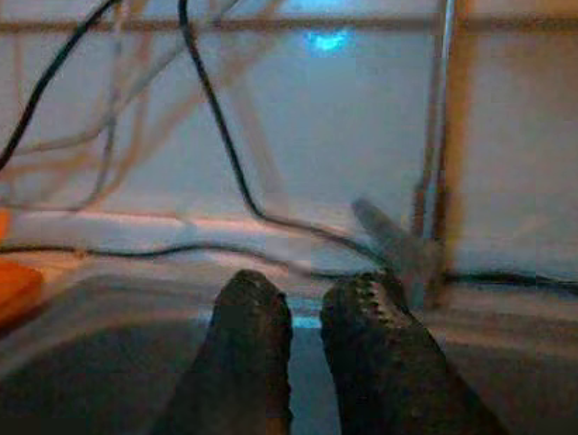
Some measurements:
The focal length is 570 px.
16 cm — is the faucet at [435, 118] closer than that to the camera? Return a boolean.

false

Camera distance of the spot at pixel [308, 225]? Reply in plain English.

46.7 cm, roughly.

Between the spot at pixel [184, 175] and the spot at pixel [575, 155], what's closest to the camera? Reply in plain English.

The spot at pixel [575, 155] is in front.

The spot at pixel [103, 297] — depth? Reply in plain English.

Estimated at 41.3 cm.

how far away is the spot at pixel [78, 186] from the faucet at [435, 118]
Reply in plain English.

roughly 32.4 cm

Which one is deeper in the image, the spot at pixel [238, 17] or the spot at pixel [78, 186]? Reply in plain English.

The spot at pixel [78, 186] is the more distant one.

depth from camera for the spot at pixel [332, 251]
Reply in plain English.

Roughly 45.7 cm.

